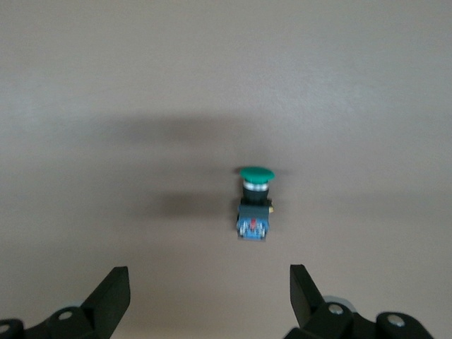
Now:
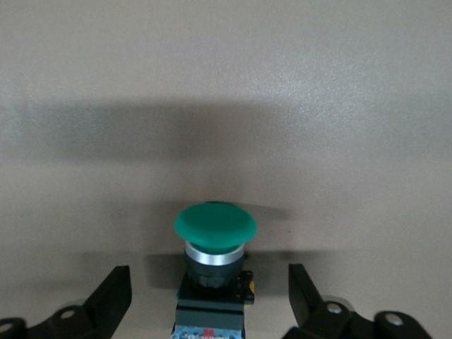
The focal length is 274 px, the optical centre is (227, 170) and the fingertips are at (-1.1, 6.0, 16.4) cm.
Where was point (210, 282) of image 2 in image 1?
[254, 199]
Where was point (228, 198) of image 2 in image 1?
[260, 164]
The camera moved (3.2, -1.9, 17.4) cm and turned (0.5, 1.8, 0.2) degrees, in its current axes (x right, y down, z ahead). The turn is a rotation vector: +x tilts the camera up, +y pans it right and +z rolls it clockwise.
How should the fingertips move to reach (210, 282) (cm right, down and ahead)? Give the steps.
Same point in image 1: (254, 199)
Lens distortion: small
Without the rotation = (254, 199) rotated by (-0.5, -1.8, -0.2) degrees = (245, 201)
Parallax in y = 201 − 282 = -81 px
Pixels from centre = 201 − 170 = 31 px
Depth = (focal length × move down − pixels from centre × move ahead) ÷ parallax = (274 × (-1.9) − 31 × 17.4) ÷ (-81) = (-520.6 − 539.4) ÷ (-81) = -1060 ÷ (-81) = 13.1 cm
Right of the camera = (x − centre x) × depth ÷ focal length = (210 − 227) × 13.1 ÷ 274 = -0.8 cm
Down from the camera = (y − centre y) × depth ÷ focal length = (282 − 170) × 13.1 ÷ 274 = 5.4 cm
Offset = (right, down, depth) − fingertips = (-0.8, 5.4, 13.1) − (-1.1, 6.0, 16.4) = (0.3, -0.6, -3.3) cm
Would closing now pinch that exact spot? maybe
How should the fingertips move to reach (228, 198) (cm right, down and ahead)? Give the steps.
Same point in image 1: (260, 164)
Lens distortion: small
Without the rotation = (260, 164) rotated by (-0.5, -1.8, -0.2) degrees = (251, 166)
Parallax in y = 166 − 198 = -32 px
Pixels from centre = 166 − 170 = -4 px
Depth = (focal length × move down − pixels from centre × move ahead) ÷ parallax = (274 × (-1.9) − (-4) × 17.4) ÷ (-32) = (-520.6 − (-69.6)) ÷ (-32) = -451 ÷ (-32) = 14.1 cm
Right of the camera = (x − centre x) × depth ÷ focal length = (228 − 227) × 14.1 ÷ 274 = 0.1 cm
Down from the camera = (y − centre y) × depth ÷ focal length = (198 − 170) × 14.1 ÷ 274 = 1.4 cm
Offset = (right, down, depth) − fingertips = (0.1, 1.4, 14.1) − (-1.1, 6.0, 16.4) = (1.2, -4.6, -2.3) cm
Would closing now pinch that exact spot? no
